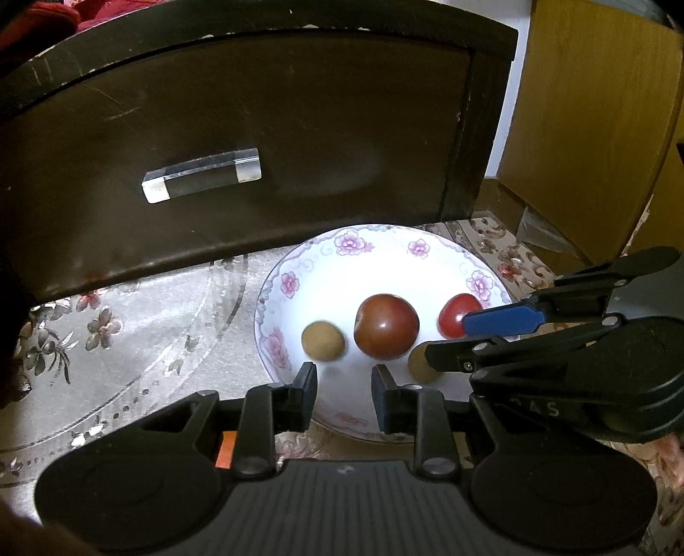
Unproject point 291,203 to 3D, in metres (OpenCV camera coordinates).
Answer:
(-0.045, -0.080, 0.263)

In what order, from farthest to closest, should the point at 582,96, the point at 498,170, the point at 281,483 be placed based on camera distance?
1. the point at 498,170
2. the point at 582,96
3. the point at 281,483

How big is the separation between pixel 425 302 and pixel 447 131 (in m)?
0.159

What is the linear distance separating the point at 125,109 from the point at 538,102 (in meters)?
0.845

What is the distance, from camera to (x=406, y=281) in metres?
0.259

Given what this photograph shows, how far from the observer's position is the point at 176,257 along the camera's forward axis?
0.851 feet

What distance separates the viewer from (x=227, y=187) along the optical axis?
0.232 meters

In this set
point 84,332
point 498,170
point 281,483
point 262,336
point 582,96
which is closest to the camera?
point 281,483

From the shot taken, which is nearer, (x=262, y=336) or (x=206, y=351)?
(x=262, y=336)

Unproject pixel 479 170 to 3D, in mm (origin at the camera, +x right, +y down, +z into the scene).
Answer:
(140, -131, 291)

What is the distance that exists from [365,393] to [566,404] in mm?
135

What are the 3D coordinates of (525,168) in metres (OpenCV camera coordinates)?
(0.483, -0.342, 0.697)

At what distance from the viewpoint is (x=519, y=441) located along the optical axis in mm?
62

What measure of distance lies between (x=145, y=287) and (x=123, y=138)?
5.28 inches

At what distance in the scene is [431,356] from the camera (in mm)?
176

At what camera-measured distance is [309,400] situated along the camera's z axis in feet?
0.396

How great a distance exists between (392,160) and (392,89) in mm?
66

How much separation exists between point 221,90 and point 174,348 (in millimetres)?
192

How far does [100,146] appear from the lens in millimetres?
163

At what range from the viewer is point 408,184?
0.936 ft

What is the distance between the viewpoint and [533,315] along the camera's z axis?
5.94 inches

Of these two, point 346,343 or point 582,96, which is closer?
point 346,343

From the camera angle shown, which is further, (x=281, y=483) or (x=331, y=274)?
(x=331, y=274)
